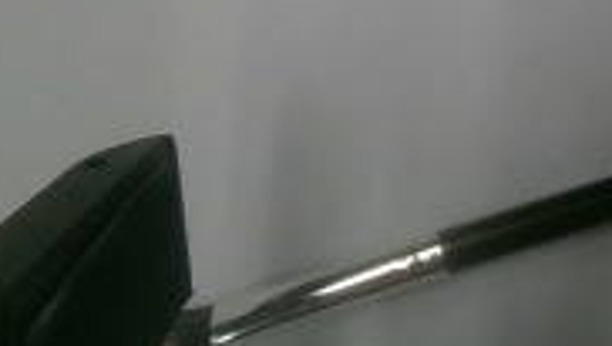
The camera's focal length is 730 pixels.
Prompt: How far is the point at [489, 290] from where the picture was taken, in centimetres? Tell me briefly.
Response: The estimated depth of the point at [489, 290] from the camera is 12.3cm.

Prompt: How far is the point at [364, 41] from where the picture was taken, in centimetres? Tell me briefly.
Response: The estimated depth of the point at [364, 41] from the camera is 13.2cm.

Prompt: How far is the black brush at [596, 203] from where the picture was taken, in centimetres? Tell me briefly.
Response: The estimated depth of the black brush at [596, 203] from the camera is 11.9cm.

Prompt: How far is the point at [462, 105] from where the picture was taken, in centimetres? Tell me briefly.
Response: The estimated depth of the point at [462, 105] from the camera is 12.7cm.

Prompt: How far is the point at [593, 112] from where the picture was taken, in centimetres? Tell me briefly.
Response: The estimated depth of the point at [593, 112] from the camera is 12.2cm.

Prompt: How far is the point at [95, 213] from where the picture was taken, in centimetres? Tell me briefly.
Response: The estimated depth of the point at [95, 213] from the camera is 7.9cm.

